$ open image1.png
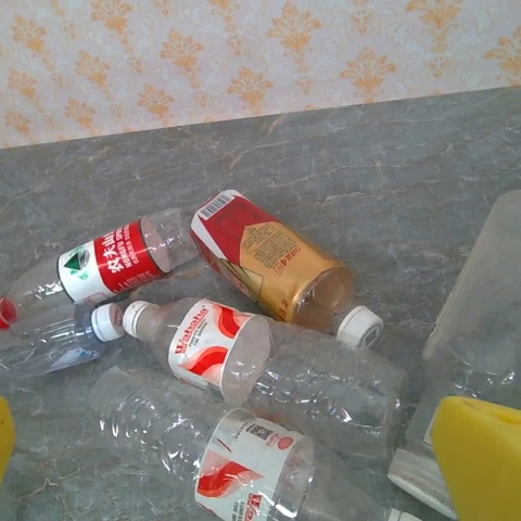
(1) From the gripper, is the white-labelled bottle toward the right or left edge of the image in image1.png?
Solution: left
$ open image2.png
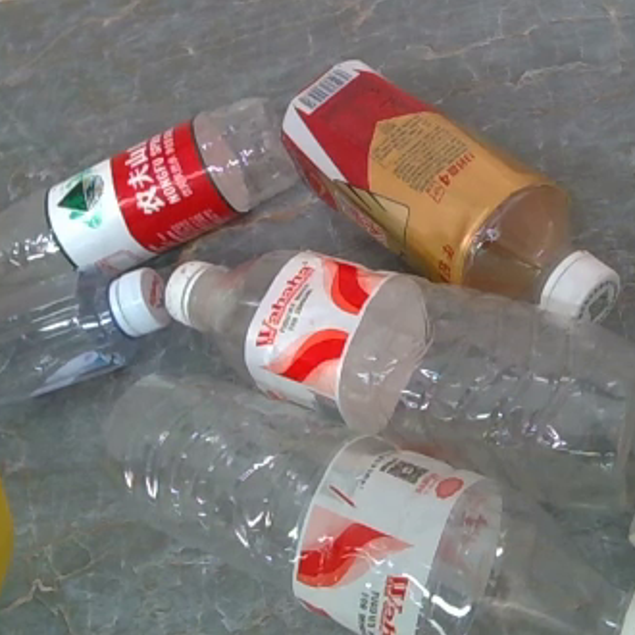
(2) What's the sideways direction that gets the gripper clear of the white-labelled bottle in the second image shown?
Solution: left
